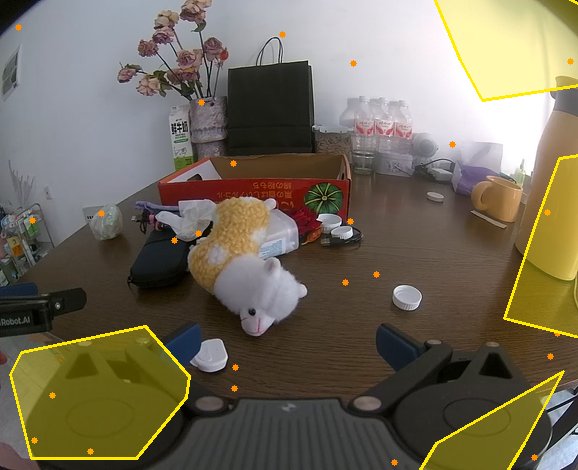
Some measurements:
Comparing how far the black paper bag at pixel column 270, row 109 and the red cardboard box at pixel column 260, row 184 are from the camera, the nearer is the red cardboard box.
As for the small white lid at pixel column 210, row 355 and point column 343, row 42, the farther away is point column 343, row 42.
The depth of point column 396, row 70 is 25.2 inches.
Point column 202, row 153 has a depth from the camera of 31.8 inches.
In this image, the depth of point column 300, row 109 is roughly 26.5 inches.
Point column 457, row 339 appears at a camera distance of 8.3 inches.
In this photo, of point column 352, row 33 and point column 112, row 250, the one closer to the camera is point column 112, row 250.
